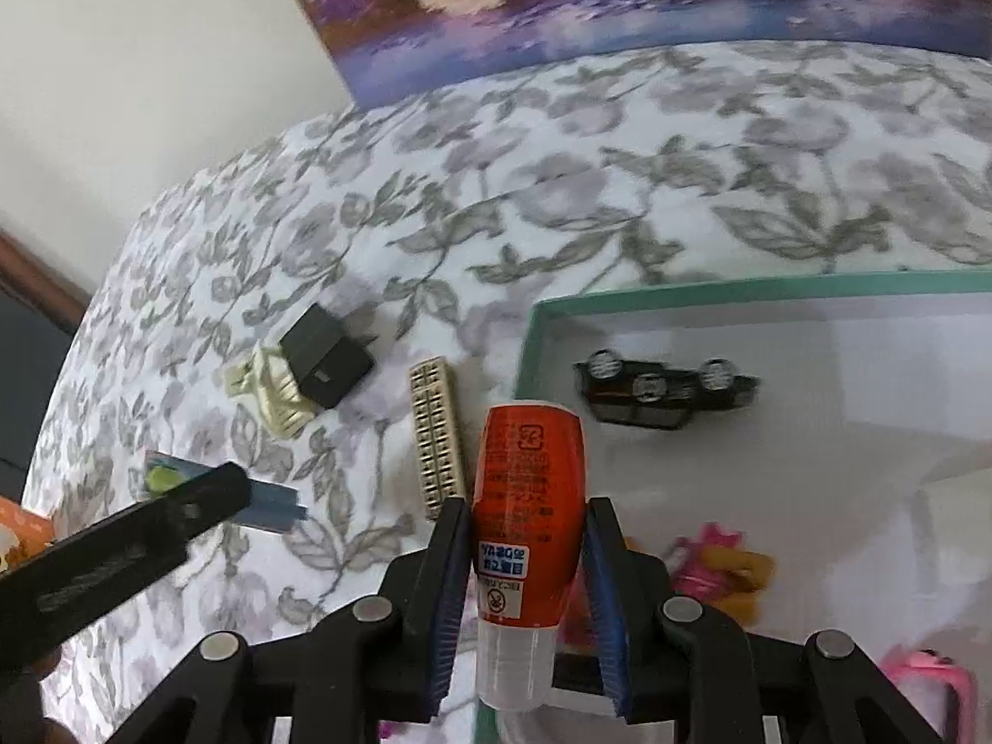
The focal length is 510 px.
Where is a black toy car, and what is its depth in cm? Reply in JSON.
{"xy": [624, 393], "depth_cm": 19.5}
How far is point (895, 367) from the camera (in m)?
0.182
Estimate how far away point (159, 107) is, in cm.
50.3
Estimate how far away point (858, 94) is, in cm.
25.2
